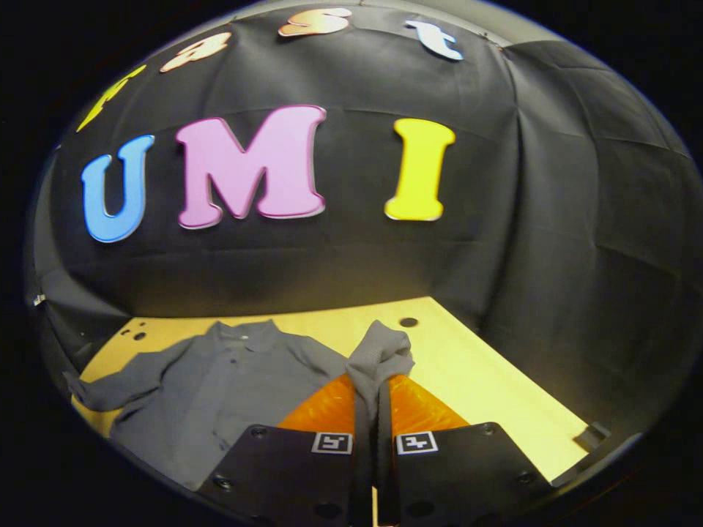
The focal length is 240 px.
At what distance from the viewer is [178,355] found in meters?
0.44

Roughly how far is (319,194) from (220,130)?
32.4 centimetres

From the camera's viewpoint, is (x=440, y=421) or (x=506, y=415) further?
(x=506, y=415)

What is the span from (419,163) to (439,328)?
1.643 feet

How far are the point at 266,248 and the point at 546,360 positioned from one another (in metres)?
0.95

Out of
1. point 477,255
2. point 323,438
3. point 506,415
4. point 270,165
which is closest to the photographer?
point 323,438

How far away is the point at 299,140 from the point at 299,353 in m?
0.54

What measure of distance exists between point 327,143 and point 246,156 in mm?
196

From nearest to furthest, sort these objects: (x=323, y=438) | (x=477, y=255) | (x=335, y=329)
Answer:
(x=323, y=438)
(x=335, y=329)
(x=477, y=255)

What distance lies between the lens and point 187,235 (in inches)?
19.25

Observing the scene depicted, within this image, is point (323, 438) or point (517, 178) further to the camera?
point (517, 178)

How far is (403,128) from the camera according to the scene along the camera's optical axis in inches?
19.99

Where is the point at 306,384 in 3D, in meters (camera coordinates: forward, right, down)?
(0.355, -0.082, 0.238)

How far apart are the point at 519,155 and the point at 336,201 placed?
694mm

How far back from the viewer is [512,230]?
0.68 metres

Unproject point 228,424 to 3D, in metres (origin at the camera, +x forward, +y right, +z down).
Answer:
(0.251, -0.204, 0.289)

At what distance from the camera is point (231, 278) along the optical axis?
22.81 inches

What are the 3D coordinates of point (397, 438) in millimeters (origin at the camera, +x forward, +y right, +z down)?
(60, 15, 70)

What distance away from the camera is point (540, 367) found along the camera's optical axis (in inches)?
20.63

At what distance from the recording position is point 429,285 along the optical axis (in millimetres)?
753

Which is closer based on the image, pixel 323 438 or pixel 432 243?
pixel 323 438

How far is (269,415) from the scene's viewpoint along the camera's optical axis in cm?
28.5

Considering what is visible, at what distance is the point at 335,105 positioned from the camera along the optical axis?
455 mm
